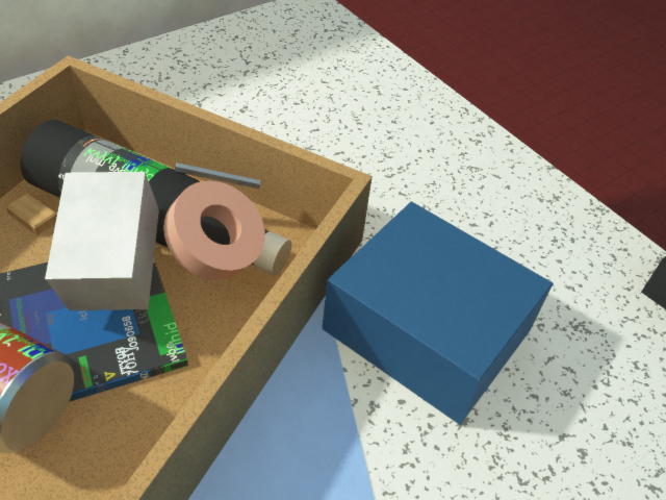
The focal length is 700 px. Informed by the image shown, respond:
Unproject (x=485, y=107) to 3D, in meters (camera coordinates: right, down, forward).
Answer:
(0.381, -0.355, 1.756)

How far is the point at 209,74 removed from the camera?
0.75m

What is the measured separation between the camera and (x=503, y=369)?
0.53 meters

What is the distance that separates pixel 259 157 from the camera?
578mm

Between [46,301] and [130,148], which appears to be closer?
[46,301]

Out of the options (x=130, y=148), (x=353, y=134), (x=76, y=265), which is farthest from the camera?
(x=353, y=134)

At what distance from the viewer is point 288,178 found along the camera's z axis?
0.58m

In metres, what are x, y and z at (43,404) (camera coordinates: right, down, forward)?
(-0.178, 0.095, 0.430)

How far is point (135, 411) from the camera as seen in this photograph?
48.0 cm

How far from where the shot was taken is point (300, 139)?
27.13 inches

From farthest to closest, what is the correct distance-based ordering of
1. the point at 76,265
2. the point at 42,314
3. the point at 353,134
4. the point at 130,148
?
the point at 353,134 > the point at 130,148 > the point at 42,314 > the point at 76,265

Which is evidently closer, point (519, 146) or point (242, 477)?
point (242, 477)

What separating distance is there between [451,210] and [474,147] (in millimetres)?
97

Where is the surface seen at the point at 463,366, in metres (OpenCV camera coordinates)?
(0.084, 0.075, 0.454)

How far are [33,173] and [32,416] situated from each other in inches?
9.03

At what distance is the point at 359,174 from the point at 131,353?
0.710 ft

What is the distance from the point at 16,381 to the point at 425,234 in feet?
0.96

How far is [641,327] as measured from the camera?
0.56 metres

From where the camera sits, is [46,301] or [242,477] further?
[46,301]

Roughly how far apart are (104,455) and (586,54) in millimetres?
1851

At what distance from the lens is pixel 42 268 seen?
544mm

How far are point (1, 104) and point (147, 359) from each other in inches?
9.93

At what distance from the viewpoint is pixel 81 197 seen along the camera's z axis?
48.2 centimetres
